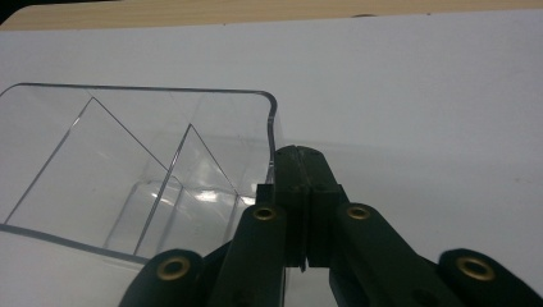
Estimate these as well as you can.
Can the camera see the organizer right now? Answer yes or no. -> Yes.
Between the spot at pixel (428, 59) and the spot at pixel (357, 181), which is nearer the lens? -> The spot at pixel (357, 181).
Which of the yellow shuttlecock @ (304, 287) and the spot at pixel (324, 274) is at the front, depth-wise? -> Not in frame.
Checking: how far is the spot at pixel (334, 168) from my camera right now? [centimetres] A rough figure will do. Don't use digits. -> Nineteen centimetres.
